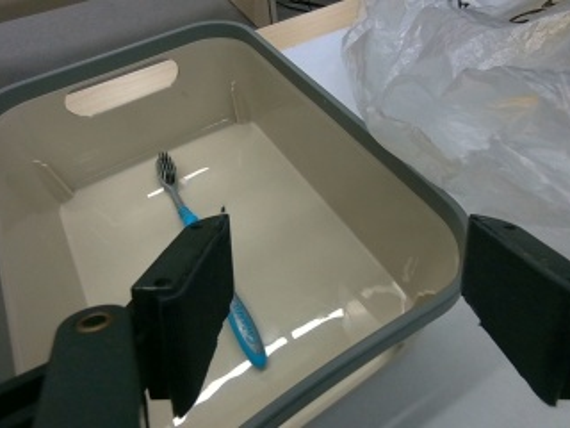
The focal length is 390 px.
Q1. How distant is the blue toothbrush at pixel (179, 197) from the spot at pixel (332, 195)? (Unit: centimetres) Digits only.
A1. 11.6

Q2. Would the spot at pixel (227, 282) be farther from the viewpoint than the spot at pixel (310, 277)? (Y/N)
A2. N

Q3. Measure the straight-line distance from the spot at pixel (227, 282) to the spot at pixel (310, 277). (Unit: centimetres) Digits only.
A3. 16.4

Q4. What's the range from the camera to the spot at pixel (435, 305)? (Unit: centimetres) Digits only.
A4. 14.3

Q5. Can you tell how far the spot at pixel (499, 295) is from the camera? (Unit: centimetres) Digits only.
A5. 8.1

